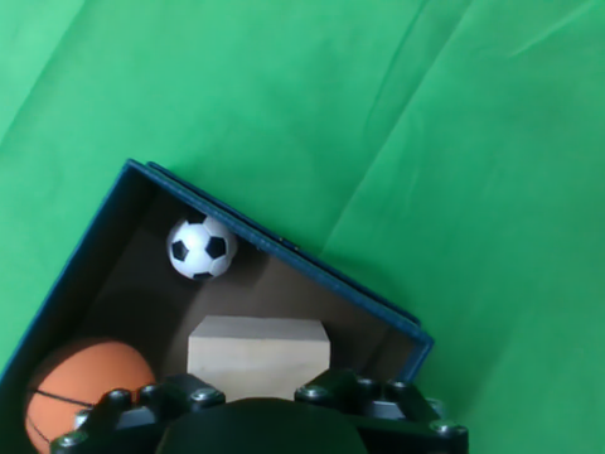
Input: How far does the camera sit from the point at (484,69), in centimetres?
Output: 30.9 centimetres
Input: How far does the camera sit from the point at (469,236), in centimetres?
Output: 30.9 centimetres
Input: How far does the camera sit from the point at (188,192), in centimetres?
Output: 25.0 centimetres
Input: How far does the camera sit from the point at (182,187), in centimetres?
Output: 25.6 centimetres
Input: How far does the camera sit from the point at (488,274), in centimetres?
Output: 30.9 centimetres
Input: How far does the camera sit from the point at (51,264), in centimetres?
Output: 30.1 centimetres
